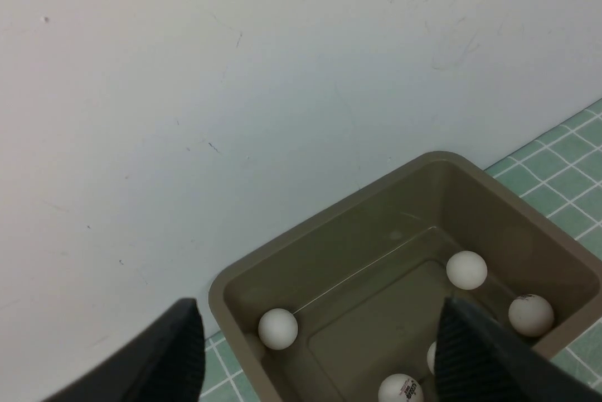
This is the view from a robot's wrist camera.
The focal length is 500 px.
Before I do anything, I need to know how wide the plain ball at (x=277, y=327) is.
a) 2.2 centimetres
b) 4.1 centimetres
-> b
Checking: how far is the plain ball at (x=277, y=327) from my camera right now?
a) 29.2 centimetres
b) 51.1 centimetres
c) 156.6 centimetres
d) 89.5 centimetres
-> b
